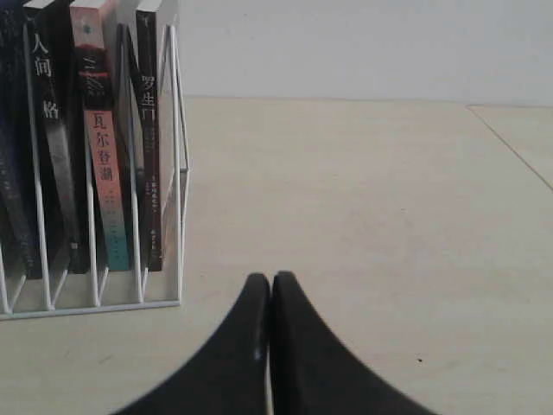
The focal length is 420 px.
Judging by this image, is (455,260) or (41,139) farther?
(455,260)

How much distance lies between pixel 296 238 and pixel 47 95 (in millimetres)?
241

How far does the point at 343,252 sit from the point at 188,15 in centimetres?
40.0

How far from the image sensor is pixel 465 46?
25.06 inches

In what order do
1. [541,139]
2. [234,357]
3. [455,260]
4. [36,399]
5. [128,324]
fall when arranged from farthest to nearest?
[541,139]
[455,260]
[128,324]
[36,399]
[234,357]

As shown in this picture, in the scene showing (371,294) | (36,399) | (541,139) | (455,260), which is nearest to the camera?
(36,399)

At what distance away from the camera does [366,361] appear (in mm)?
306

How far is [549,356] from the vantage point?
1.044 feet

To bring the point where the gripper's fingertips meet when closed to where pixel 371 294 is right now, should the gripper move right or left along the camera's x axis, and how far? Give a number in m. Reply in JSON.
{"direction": "right", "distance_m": 0.081}

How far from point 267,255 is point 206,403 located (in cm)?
32.8

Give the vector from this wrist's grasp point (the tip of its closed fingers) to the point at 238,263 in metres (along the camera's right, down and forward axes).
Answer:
(-0.032, 0.034, 0.258)

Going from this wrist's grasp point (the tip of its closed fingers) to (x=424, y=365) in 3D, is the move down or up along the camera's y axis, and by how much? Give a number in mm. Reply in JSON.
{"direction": "down", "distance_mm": 94}

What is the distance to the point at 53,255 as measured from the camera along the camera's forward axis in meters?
0.364

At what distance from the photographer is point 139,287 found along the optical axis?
0.337 m

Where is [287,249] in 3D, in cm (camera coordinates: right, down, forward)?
(1.1, 5.6, 39.5)

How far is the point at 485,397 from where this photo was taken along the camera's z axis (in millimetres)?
290

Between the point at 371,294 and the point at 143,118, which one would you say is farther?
the point at 371,294

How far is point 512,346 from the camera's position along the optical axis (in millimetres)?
324

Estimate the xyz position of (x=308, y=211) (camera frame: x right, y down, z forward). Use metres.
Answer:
(0.034, 0.023, 0.443)

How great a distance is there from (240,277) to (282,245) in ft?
0.179

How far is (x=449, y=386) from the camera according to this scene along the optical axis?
29.6 centimetres

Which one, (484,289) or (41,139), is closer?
(41,139)

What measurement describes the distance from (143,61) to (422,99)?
540 millimetres

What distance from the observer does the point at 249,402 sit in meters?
0.061

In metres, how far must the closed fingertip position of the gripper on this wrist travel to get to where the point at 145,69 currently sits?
0.185

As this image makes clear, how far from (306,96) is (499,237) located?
1.176 feet

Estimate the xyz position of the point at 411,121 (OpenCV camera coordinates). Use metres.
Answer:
(0.201, -0.099, 0.628)
